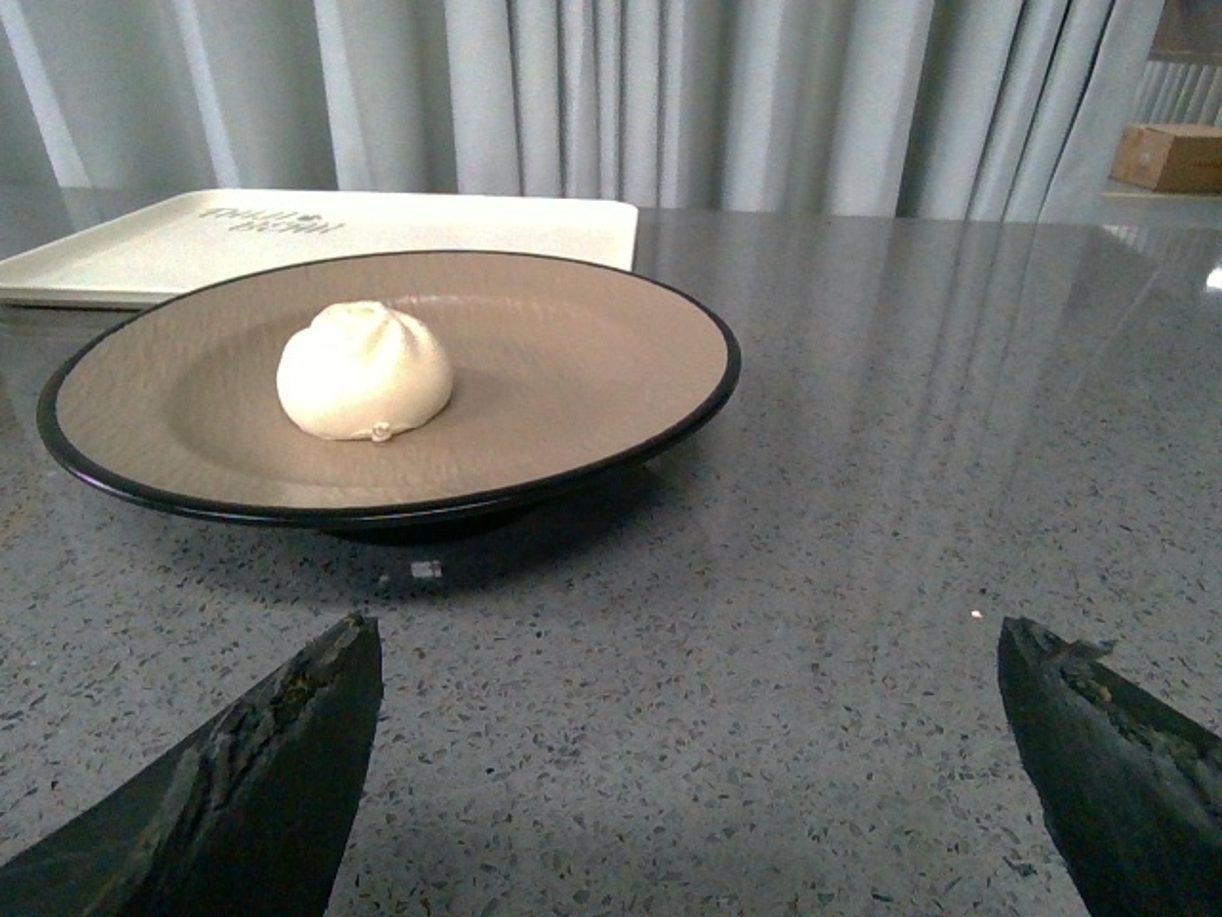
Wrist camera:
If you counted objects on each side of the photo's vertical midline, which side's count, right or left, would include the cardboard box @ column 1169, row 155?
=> right
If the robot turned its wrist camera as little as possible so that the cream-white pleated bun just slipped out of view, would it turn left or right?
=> right
